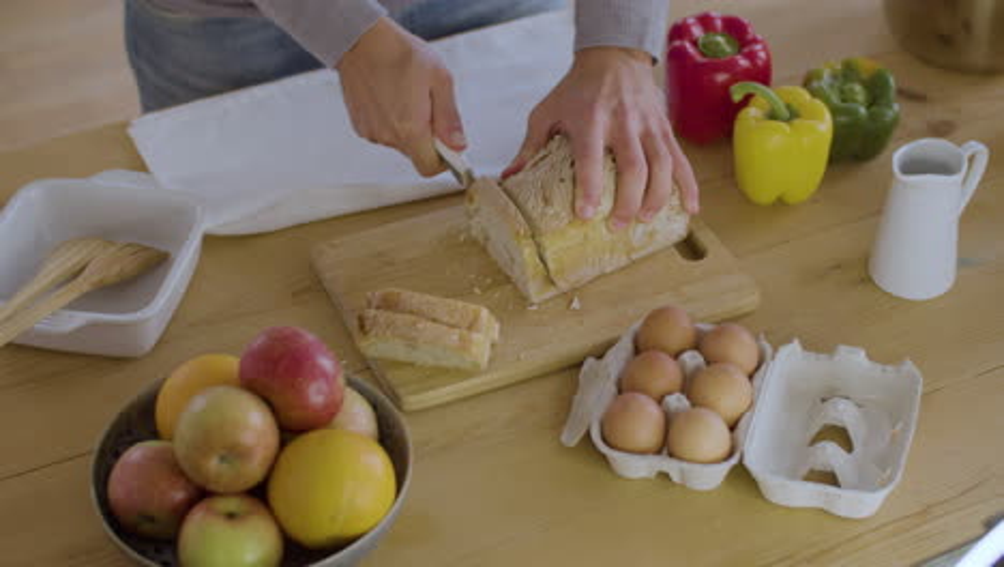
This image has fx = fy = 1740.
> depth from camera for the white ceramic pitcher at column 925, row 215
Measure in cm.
131 centimeters
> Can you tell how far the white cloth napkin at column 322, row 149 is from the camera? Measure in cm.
152 centimeters
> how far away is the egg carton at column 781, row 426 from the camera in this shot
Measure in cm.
124 centimeters
